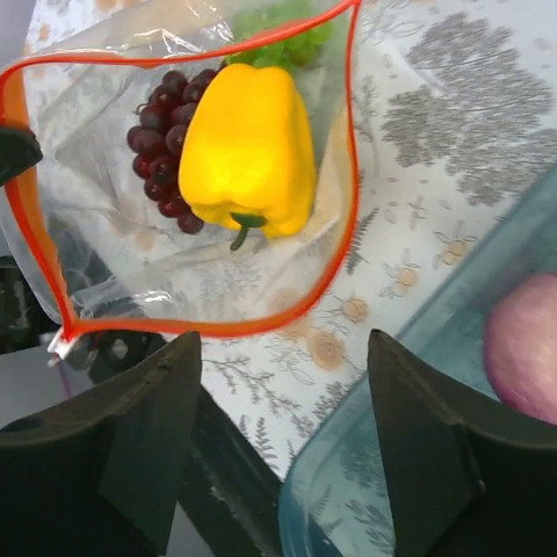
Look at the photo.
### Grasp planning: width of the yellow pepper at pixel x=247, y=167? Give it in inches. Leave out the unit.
3.0

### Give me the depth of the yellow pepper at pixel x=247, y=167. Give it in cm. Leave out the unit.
23.7

